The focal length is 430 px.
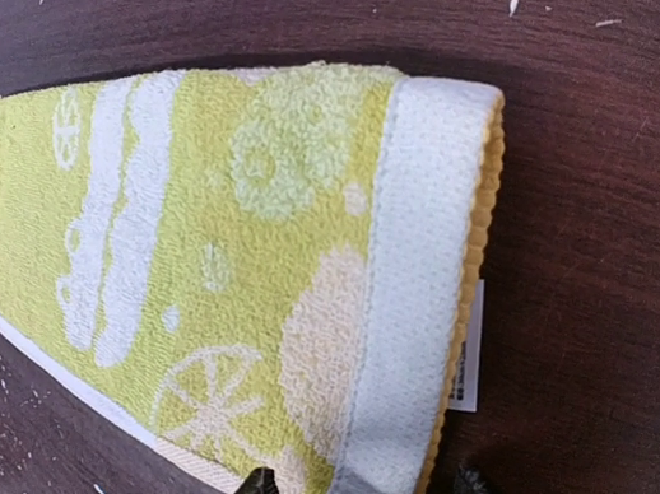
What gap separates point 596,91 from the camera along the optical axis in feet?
0.262

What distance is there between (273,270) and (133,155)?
0.217 ft

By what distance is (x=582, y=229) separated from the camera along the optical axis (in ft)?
0.267

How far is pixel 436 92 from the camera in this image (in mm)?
76

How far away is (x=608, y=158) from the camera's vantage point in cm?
7.9

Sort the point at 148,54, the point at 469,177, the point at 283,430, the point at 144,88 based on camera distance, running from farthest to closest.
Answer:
the point at 148,54
the point at 144,88
the point at 283,430
the point at 469,177

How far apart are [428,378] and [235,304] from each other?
0.171ft

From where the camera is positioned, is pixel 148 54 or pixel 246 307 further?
pixel 148 54

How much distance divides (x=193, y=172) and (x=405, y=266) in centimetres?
6.5

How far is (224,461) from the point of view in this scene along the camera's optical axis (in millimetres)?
109

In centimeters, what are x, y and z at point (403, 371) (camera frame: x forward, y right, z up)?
(8.4, 1.5, -2.5)

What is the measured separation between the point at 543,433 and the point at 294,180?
3.16 inches

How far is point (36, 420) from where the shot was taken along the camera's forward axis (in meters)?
0.179

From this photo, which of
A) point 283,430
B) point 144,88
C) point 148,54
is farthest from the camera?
point 148,54

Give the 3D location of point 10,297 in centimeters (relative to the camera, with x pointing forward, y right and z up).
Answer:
(17.4, -15.9, -2.4)

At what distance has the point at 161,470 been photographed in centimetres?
13.5

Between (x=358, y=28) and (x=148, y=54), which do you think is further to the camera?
(x=148, y=54)

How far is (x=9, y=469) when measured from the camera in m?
0.205

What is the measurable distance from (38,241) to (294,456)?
0.143 m

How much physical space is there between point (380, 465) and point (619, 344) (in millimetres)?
60

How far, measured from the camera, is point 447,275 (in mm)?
76

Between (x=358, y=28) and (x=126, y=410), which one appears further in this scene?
(x=126, y=410)

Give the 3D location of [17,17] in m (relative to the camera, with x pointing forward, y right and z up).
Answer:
(0.214, -0.217, 0.157)
